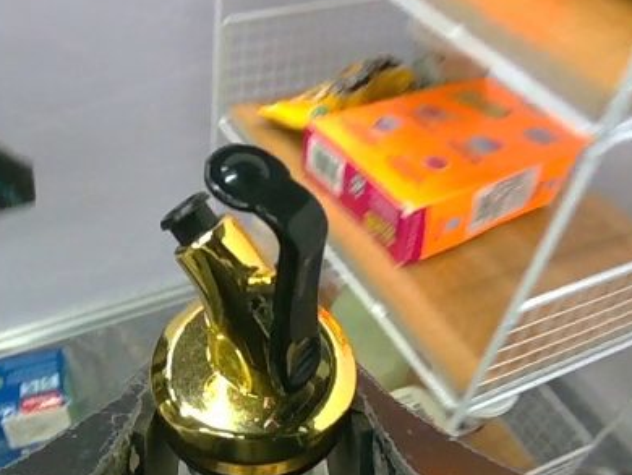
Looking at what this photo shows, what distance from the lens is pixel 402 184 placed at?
1.166 feet

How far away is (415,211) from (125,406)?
25.6 centimetres

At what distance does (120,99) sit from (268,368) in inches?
20.34

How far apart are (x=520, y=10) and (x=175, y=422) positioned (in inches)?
7.94

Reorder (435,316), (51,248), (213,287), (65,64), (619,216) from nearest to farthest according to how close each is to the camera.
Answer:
(213,287), (435,316), (619,216), (65,64), (51,248)

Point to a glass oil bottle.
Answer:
(251, 373)

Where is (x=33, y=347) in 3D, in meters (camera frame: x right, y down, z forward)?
(-0.283, 0.110, 0.607)

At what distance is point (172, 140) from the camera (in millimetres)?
621

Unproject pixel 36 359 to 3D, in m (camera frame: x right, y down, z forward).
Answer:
(-0.231, 0.100, 0.499)

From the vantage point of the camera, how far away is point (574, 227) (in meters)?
0.411

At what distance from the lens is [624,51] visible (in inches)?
8.55

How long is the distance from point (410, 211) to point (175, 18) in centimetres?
31.5

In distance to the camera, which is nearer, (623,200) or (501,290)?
(501,290)

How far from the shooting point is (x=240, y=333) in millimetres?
95

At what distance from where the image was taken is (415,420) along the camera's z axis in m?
0.099

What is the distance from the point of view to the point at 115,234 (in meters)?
0.660

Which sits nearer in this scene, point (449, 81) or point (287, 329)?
point (287, 329)

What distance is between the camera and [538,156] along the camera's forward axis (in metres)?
0.387
